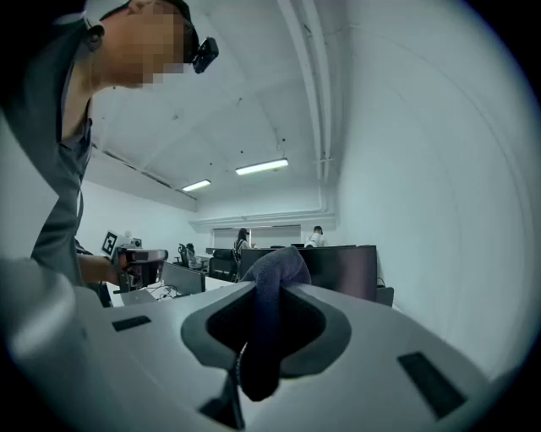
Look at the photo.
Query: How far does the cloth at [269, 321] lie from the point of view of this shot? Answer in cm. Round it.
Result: Around 8 centimetres
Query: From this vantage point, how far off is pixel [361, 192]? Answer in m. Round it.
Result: Around 1.55 metres
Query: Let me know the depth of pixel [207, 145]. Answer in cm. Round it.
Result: Around 252 centimetres
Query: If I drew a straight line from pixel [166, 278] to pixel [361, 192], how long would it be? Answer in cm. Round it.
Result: Around 259 centimetres
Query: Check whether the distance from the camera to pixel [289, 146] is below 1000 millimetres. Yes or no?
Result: No
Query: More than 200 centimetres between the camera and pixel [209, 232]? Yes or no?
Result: Yes
